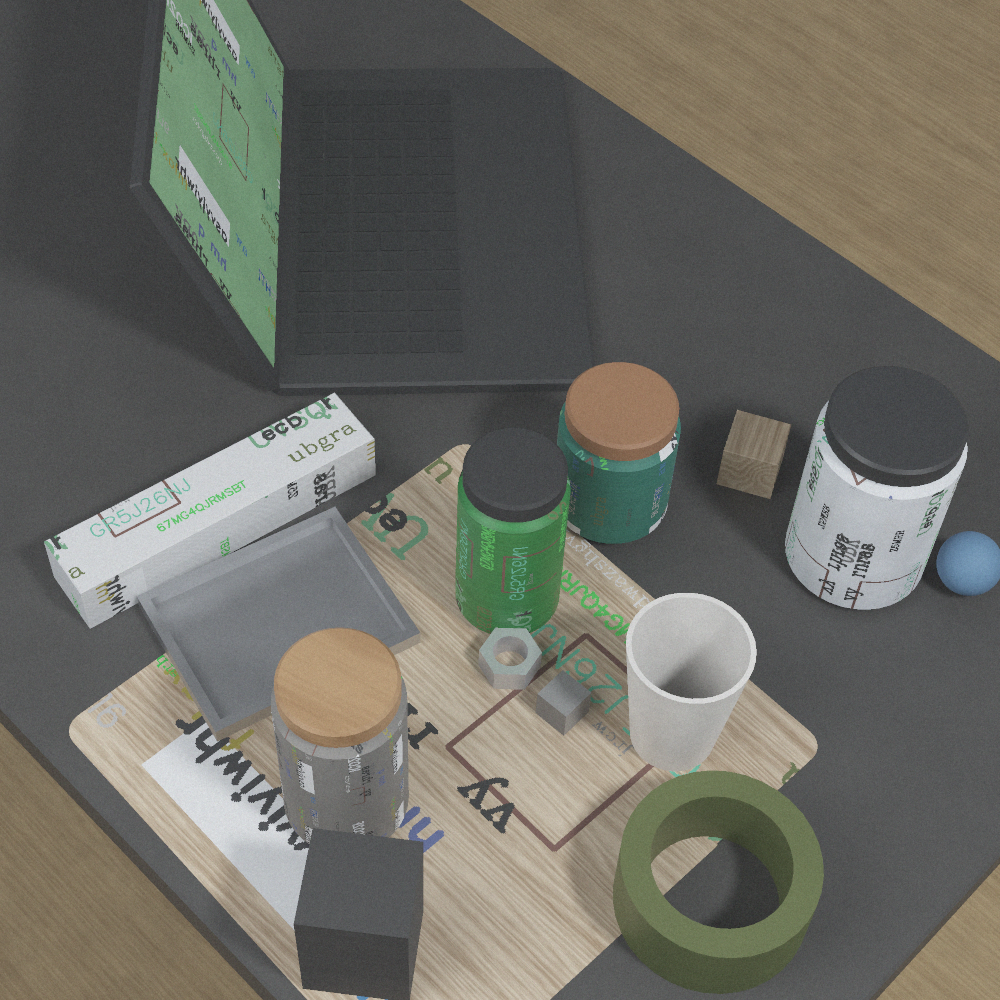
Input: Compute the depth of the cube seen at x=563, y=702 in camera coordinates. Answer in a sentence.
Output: The depth is 1.04 m.
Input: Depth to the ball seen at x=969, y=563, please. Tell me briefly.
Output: 1.10 m.
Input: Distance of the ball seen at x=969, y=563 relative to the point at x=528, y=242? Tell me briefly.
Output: Estimated: 0.39 m.
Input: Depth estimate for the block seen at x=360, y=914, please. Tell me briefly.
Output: Somewhere near 0.90 m.
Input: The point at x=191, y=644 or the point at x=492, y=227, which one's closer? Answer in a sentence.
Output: That would be the point at x=191, y=644.
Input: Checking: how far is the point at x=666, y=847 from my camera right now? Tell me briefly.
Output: 1.02 m or so.
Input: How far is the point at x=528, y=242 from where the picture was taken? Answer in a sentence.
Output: It's roughly 1.28 m from the lens.
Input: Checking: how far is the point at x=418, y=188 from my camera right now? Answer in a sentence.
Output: I'd say 1.31 m.
